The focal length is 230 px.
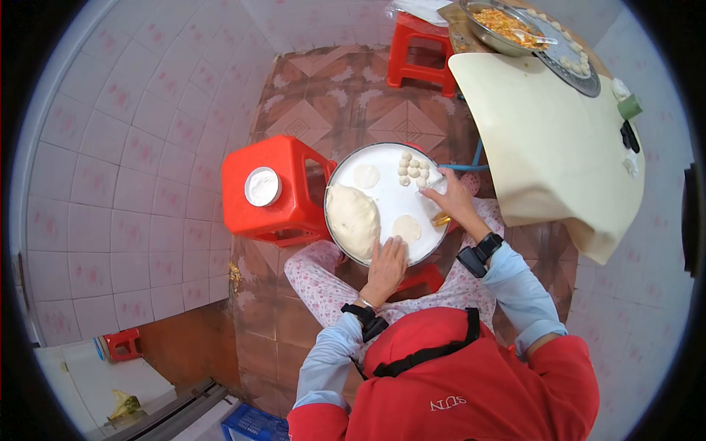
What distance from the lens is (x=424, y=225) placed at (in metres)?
0.572

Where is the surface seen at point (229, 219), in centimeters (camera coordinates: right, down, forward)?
(-42.0, -0.6, 66.9)

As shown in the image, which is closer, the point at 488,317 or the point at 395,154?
the point at 488,317

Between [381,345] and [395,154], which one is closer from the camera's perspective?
[381,345]

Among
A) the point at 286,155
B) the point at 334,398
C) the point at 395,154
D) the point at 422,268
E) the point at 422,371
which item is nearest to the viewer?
the point at 334,398

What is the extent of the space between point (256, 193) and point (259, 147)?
179 millimetres

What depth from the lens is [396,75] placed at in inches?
41.62

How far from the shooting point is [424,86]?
1112 millimetres

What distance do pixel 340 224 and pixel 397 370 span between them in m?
0.358

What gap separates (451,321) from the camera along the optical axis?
15.87 inches

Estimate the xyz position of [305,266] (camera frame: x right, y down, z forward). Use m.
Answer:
(-0.141, 0.125, 0.610)

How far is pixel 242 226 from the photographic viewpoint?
658mm

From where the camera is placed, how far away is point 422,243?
0.570 m

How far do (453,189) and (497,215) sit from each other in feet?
0.745

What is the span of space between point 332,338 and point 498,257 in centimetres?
34.3

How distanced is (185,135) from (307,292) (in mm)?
826

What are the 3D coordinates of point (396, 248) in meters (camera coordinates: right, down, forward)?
(0.095, 0.065, 0.527)

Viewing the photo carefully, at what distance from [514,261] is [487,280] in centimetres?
6.6

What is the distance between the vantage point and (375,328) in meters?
0.446

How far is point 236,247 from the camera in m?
1.150

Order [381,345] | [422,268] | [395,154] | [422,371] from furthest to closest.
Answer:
1. [422,268]
2. [395,154]
3. [381,345]
4. [422,371]

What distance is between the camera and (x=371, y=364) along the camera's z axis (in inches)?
15.87

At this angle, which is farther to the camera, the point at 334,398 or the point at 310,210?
the point at 310,210
